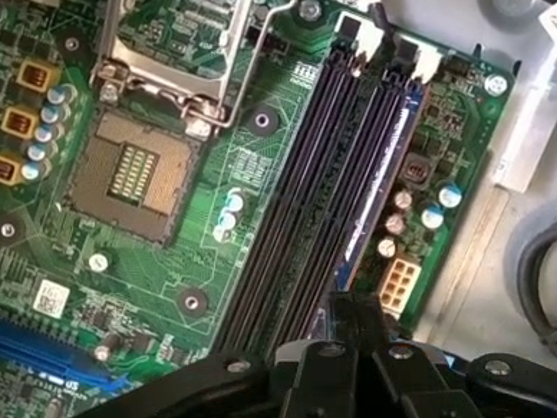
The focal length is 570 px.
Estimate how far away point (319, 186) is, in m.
0.20
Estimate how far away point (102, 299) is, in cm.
21.7
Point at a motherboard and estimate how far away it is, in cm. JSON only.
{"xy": [78, 226], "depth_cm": 21.4}
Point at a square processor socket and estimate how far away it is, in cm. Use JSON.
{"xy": [132, 178], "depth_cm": 21.1}
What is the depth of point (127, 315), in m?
0.22
